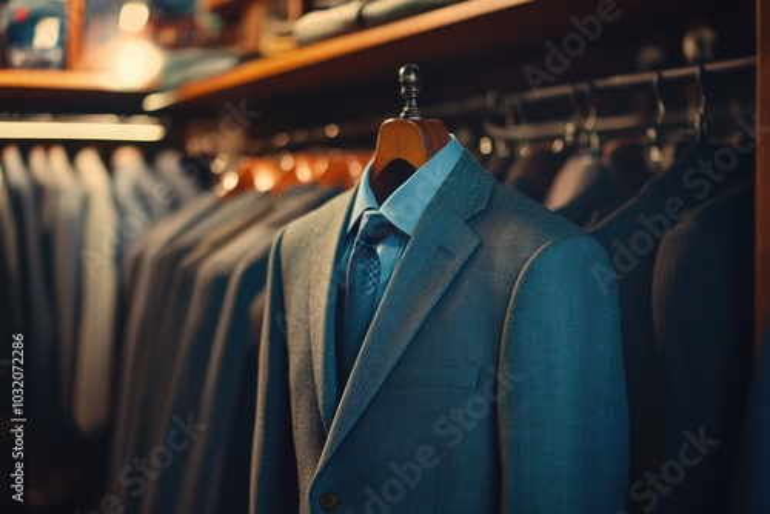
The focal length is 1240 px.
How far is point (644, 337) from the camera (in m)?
1.511
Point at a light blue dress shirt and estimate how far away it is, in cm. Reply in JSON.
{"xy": [399, 210], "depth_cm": 155.3}
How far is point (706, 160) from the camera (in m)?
1.554
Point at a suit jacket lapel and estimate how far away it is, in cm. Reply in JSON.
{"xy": [401, 294], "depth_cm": 147.1}
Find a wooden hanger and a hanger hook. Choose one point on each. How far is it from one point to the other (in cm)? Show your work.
Wooden hanger: pixel (405, 140), depth ≈ 157.0 cm
Hanger hook: pixel (656, 125), depth ≈ 170.5 cm
Offset in the image plane ≈ 35.0 cm
Depth offset = 170.5 - 157.0 = 13.5 cm
Total distance = √(offset in the image plane² + depth offset²) = √(35.0² + 13.5²) = 37.5 cm
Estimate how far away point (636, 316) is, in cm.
152.3
